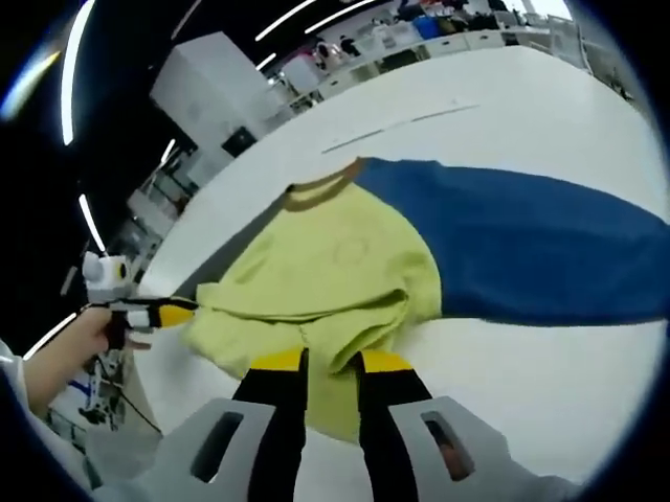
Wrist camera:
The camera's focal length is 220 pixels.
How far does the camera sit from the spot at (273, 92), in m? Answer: 1.961 meters.
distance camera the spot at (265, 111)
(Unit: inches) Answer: 95.5 inches.
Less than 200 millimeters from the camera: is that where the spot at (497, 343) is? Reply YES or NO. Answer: YES.
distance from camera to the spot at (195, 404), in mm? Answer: 190 millimeters.
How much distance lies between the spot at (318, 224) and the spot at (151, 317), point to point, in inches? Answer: 9.7 inches.
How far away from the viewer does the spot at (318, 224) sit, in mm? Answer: 244 millimeters.
